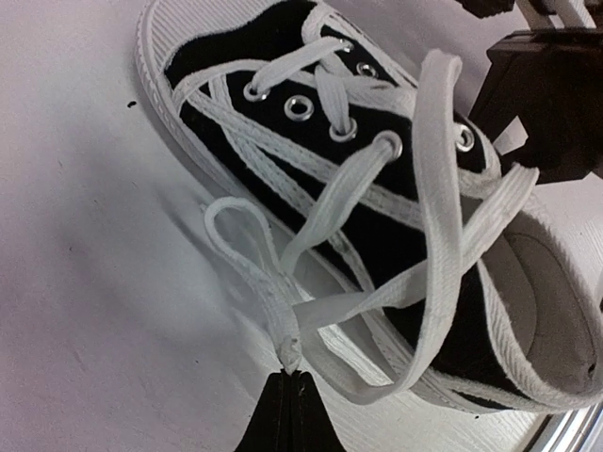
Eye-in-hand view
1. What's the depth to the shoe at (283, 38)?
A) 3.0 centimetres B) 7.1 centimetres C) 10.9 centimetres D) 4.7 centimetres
C
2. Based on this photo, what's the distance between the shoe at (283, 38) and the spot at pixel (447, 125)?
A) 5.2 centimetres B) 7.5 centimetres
B
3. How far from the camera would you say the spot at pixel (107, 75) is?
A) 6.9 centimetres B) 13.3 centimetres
B
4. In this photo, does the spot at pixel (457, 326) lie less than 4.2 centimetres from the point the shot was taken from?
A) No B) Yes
A
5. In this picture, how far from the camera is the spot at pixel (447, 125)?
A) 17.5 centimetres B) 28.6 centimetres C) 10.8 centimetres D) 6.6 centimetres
D
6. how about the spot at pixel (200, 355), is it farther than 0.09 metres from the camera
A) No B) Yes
B
